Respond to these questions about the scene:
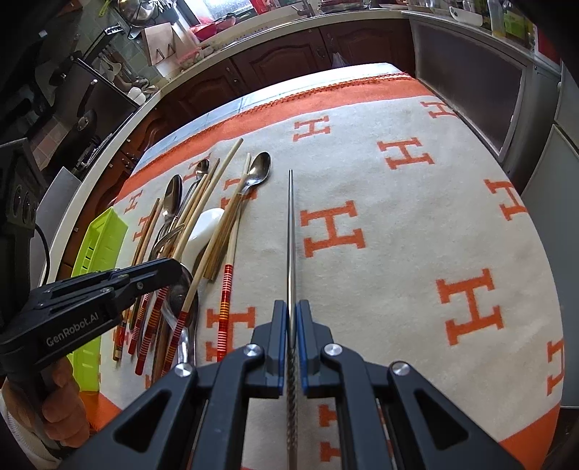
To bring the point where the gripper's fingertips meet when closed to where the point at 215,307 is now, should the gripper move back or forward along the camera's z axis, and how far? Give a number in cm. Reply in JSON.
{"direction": "forward", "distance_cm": 4.2}

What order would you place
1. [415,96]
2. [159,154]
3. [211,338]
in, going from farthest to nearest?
[159,154] > [415,96] > [211,338]

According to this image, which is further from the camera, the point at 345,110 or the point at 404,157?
the point at 345,110

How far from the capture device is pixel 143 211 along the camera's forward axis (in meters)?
0.302

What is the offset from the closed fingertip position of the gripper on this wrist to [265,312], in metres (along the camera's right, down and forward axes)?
(-0.019, 0.009, 0.026)

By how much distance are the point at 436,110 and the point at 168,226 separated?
37.0 cm

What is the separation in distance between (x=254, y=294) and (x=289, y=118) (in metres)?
0.241

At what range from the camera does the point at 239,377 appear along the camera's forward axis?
0.065 metres

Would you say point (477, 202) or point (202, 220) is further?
point (202, 220)

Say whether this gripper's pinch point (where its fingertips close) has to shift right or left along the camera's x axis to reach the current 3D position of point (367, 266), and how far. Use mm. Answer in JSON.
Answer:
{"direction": "right", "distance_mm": 51}

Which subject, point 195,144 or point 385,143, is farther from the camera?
point 195,144

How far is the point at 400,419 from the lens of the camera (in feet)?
0.155

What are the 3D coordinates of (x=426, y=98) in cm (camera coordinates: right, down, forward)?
(18.7, -20.7, 20.7)

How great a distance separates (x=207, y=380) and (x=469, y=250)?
17.3 centimetres

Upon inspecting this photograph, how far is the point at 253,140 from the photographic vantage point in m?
0.271

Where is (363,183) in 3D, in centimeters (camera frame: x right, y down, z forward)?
(6.3, -5.6, 17.8)

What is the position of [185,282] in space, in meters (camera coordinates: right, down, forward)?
(-0.091, 0.029, 0.176)

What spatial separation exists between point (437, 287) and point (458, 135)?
0.179 meters

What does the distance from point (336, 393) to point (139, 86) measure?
134.4 centimetres

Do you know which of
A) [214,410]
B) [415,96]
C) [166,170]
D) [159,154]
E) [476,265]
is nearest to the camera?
[214,410]

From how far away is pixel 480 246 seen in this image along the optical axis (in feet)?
0.384

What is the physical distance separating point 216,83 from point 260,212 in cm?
87.8

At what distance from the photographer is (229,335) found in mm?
156

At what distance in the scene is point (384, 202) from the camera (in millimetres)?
163

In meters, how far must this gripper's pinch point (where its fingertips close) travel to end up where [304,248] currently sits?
0.055

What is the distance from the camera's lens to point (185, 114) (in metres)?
0.813

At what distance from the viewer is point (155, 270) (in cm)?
13.6
